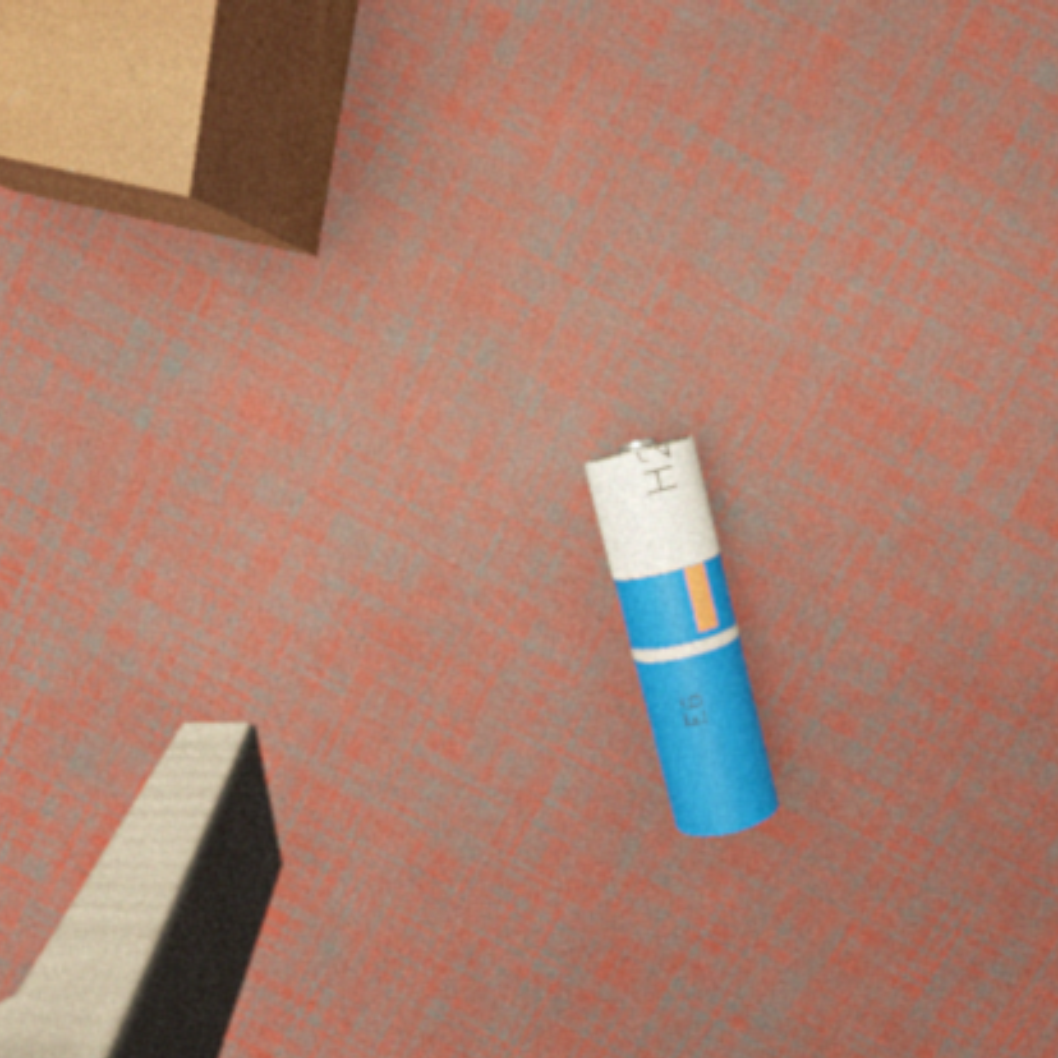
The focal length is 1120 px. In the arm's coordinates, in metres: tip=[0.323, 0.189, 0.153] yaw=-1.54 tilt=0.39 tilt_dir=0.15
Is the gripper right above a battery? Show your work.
Battery: at (683, 635)
Going straight down, the gripper lands at: (671, 636)
Offset right in the image ~ 0.002 m
Offset up in the image ~ 0.001 m
Image right, in the arm's axes = (cos(yaw), sin(yaw)) = (cos(-1.54), sin(-1.54)) = (0.031, -1.000)
Image up, in the arm's axes = (-sin(yaw), cos(yaw)) = (1.000, 0.031)
Move = offset right * image right + offset up * image up = 0.002 * (0.031, -1.000) + 0.001 * (1.000, 0.031) = (0.001, -0.002) m
Goal = tip + move = (0.323, 0.189) + (0.001, -0.002) = (0.324, 0.187) m
Distance to move = sqrt(0.001**2 + (-0.002)**2) = 0.002 m
Lined up (within 0.02 m)? 0.002 < 0.02, so yes
